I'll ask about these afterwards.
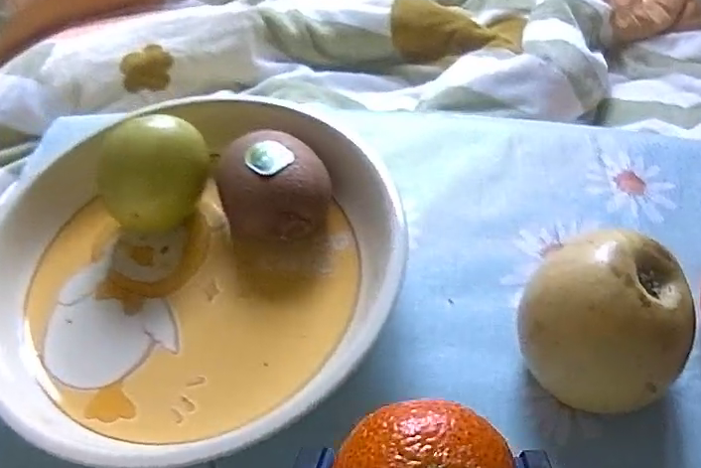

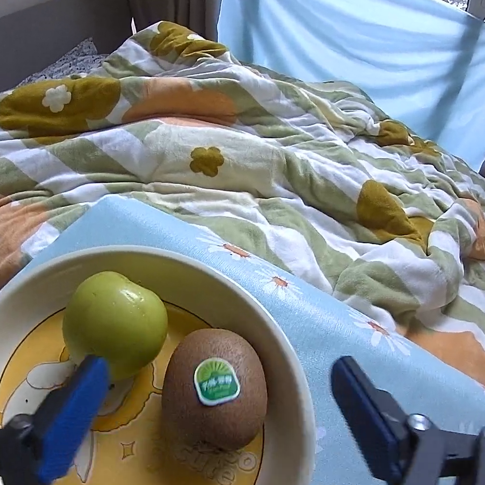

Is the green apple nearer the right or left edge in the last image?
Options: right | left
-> left
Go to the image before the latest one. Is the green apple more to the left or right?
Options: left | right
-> right
